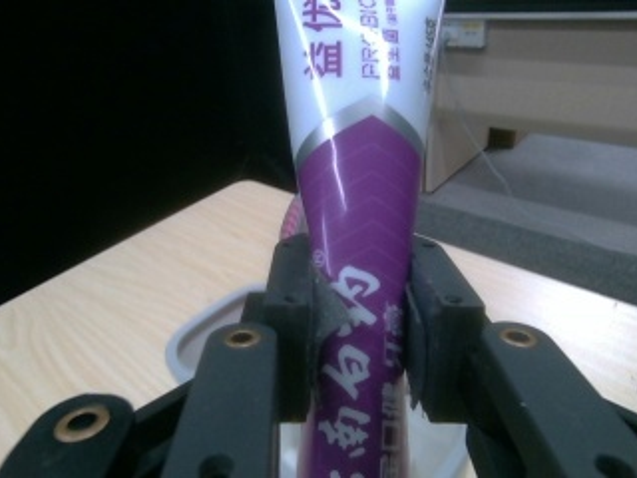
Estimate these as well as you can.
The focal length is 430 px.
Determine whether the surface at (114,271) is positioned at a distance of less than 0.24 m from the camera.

no

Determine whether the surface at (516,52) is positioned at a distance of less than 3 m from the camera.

yes

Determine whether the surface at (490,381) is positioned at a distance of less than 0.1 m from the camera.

yes

